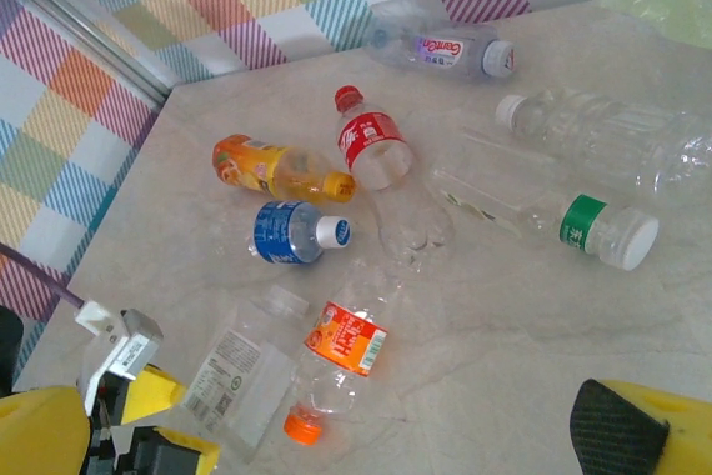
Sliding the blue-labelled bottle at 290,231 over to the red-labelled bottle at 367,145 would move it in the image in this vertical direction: up.
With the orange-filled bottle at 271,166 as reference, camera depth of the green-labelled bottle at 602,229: closer.
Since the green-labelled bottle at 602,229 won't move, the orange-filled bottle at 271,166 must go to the right in the image to meet it.
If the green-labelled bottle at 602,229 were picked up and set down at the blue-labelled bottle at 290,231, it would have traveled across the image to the left.
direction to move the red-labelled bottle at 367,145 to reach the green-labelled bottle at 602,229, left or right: right
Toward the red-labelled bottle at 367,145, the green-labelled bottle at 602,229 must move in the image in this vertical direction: up.
